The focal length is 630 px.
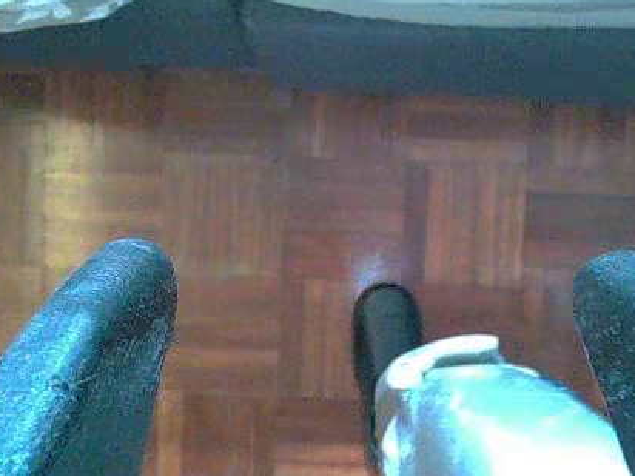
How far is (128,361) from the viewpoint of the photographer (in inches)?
3.04

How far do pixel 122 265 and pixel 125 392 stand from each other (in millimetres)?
22

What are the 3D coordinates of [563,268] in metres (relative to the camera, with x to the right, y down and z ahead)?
(0.268, 0.034, 0.677)

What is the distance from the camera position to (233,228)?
678 mm

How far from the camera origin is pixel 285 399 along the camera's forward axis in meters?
0.680

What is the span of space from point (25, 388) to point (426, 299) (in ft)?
2.093

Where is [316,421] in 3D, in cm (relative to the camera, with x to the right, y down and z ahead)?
(0.0, 19.9, 68.0)

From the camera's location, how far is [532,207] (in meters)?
0.674

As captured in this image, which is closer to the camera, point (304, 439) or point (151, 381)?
point (151, 381)

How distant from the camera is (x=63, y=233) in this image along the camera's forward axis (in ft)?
2.287

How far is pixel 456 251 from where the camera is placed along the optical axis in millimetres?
677

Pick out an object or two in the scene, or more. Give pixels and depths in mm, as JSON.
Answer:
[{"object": "parquet floor", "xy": [251, 197], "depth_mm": 676}]

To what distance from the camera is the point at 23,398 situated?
2.44 inches

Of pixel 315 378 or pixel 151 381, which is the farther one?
pixel 315 378

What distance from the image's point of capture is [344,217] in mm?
674

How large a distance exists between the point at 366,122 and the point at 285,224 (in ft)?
0.459

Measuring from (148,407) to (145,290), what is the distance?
1.7 cm
